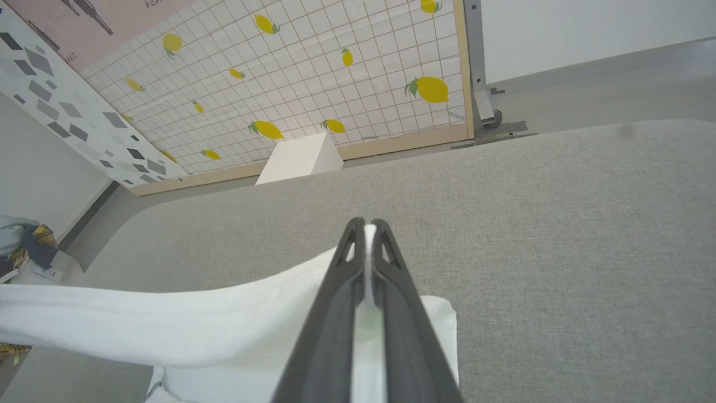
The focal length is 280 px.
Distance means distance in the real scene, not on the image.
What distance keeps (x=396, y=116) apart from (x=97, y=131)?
4.337 feet

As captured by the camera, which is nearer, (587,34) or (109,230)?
(587,34)

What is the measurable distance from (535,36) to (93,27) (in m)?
1.329

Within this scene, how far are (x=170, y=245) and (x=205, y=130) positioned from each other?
2.461ft

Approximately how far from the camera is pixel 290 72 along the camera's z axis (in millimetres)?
825

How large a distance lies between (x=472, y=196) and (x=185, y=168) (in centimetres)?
137.5

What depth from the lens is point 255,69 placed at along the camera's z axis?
835 mm

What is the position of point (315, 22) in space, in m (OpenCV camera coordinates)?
(-0.107, -0.459, 0.703)

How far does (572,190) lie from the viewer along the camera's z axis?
27.3 centimetres

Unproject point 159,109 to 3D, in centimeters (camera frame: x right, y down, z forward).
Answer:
(-75.1, -34.6, 102.5)

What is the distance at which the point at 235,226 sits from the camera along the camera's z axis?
43.0 cm

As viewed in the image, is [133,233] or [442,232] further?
[133,233]

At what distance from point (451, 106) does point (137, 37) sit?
97.6 centimetres

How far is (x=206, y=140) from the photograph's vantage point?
1121mm

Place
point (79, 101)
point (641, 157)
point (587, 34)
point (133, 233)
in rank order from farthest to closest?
1. point (79, 101)
2. point (587, 34)
3. point (133, 233)
4. point (641, 157)

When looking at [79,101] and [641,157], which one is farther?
[79,101]

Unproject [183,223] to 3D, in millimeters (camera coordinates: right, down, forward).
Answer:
(-322, 42, 508)

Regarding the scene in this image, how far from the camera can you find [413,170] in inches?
14.83

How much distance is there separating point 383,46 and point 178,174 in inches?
46.01

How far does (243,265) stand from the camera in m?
0.365

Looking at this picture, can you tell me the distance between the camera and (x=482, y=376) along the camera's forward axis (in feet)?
0.653

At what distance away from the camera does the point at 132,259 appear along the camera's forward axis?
49.4 centimetres

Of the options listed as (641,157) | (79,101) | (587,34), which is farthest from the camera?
(79,101)
